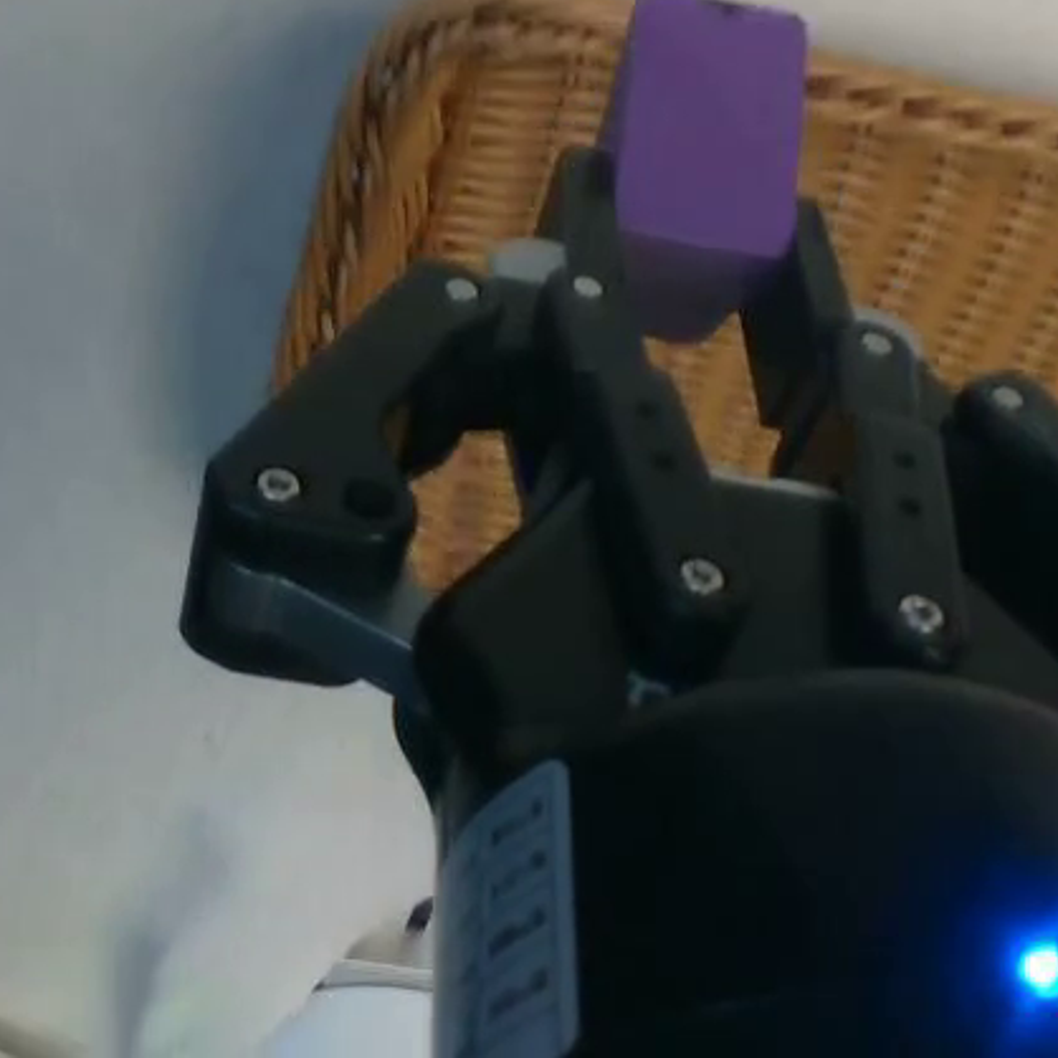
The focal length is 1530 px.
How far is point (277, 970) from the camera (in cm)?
63.8
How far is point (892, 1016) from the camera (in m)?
0.096
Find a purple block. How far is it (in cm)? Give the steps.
Pixel: (702, 122)
Edge pixels: (684, 340), (711, 0)
Span in the image = sqrt((711 - 684)**2 + (340 - 0)**2) = 341 px
True span ~ 4.9 cm
Depth = focal length * true span / span in the image = 1530 * 4.9 / 341 = 22.0 cm
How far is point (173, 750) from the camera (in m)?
0.558
